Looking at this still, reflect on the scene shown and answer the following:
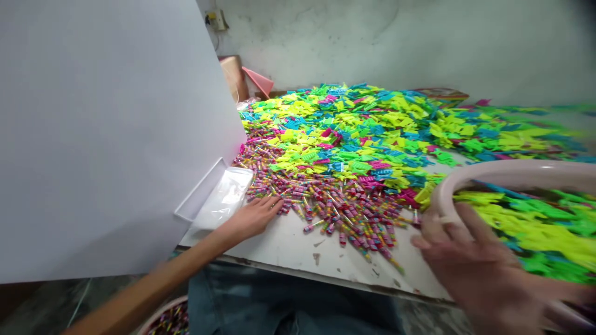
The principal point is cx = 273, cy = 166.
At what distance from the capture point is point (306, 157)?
1.702 feet

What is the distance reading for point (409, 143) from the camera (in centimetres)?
58.6

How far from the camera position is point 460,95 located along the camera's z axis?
77.7 cm

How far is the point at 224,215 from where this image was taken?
13.98 inches

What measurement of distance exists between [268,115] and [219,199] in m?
0.58

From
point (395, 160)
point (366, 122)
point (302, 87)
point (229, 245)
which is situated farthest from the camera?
point (302, 87)

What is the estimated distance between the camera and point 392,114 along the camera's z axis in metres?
0.63

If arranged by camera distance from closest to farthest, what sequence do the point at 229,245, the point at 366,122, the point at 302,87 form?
the point at 229,245
the point at 366,122
the point at 302,87

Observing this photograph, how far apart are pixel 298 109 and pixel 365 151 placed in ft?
1.51

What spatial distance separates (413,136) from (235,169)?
28.77 inches

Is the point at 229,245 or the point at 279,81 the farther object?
the point at 279,81

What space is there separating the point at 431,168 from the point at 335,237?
0.49 m

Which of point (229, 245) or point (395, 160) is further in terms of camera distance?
point (395, 160)

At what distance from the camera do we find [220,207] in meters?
0.38

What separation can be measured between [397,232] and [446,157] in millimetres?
480

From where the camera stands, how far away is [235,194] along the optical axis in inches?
16.77

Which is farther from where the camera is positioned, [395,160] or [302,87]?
[302,87]

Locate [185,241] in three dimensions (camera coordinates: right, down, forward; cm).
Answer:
(-21.4, 24.2, 35.7)

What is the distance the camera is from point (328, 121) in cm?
68.5

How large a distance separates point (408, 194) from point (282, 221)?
0.36 m

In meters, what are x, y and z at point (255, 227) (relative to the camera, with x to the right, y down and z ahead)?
(-0.036, 0.170, 0.307)

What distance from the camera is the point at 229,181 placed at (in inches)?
18.26

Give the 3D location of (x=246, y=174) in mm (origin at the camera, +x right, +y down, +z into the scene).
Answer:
(-86, 37, 481)
